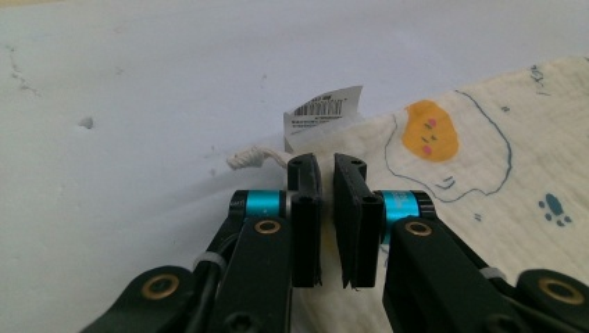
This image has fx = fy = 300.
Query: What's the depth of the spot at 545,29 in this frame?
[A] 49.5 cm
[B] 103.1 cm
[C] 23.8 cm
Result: [C] 23.8 cm
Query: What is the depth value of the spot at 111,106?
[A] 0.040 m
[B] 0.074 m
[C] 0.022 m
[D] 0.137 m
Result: [D] 0.137 m
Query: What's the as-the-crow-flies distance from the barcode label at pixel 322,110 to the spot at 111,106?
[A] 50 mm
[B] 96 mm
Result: [B] 96 mm
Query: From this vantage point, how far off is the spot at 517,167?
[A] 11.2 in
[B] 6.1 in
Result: [B] 6.1 in
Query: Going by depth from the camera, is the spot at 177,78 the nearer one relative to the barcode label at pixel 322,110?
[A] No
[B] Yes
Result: [A] No
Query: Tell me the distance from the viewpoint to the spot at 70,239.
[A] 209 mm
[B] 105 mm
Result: [B] 105 mm
